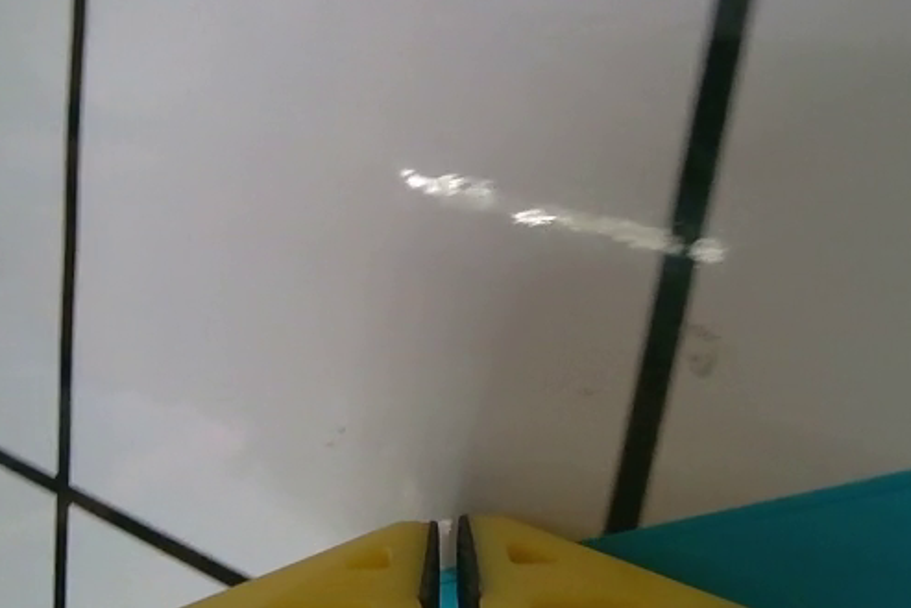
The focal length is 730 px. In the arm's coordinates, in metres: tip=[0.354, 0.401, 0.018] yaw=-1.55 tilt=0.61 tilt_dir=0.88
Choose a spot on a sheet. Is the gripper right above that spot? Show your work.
Sheet: at (878, 575)
Spot straight below the gripper: (463, 544)
Offset right in the image ≈ 0.048 m
Offset up in the image ≈ 0.006 m, after correcting for the viewing angle (in raw pixels, the point is below the landing spot)
Image right, in the arm's axes = (cos(yaw), sin(yaw)) = (cos(-1.55), sin(-1.55)) = (0.021, -1.000)
Image up, in the arm's axes = (-sin(yaw), cos(yaw)) = (1.000, 0.021)
Move = offset right * image right + offset up * image up = 0.048 * (0.021, -1.000) + 0.006 * (1.000, 0.021) = (0.007, -0.048) m
New position = tip + move = (0.354, 0.401) + (0.007, -0.048) = (0.361, 0.353) m
Distance to move = sqrt(0.007^2 + (-0.048)^2) = 0.049 m
Lined up (within 0.02 m)? 0.049 >= 0.02, so no
